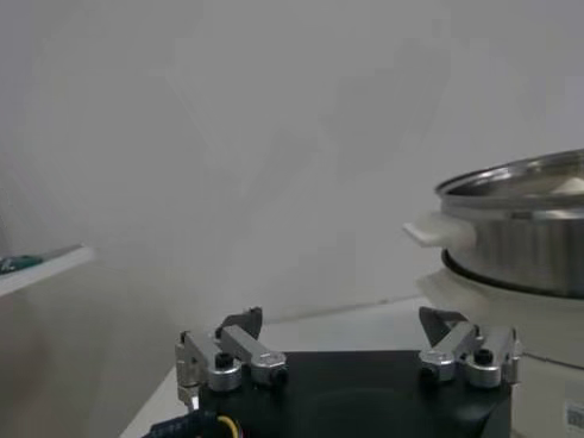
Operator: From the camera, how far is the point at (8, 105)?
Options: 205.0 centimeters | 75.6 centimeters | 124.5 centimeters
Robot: 75.6 centimeters
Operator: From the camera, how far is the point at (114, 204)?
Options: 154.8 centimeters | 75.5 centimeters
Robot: 75.5 centimeters
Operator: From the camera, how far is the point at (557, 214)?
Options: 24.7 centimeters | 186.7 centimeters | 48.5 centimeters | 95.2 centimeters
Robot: 24.7 centimeters
